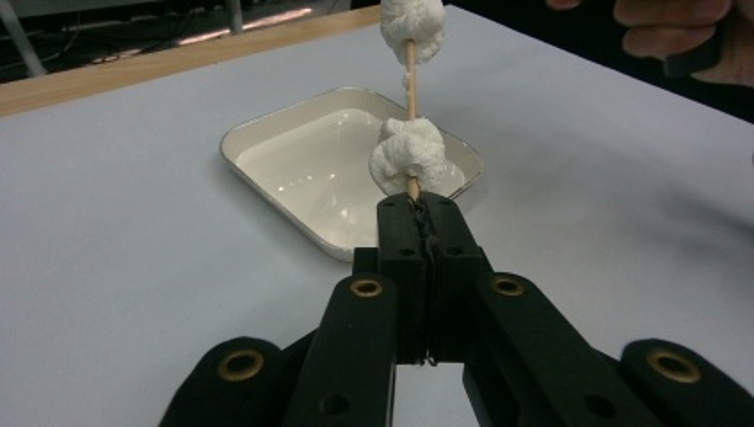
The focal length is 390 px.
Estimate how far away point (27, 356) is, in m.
0.176
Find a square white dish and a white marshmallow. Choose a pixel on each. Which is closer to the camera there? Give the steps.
Square white dish: pixel (297, 152), depth ≈ 29.9 cm
White marshmallow: pixel (420, 31), depth ≈ 12.5 cm
Comparison: 12.5 < 29.9
Answer: white marshmallow
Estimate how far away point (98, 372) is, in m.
0.174
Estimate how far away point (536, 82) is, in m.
0.440
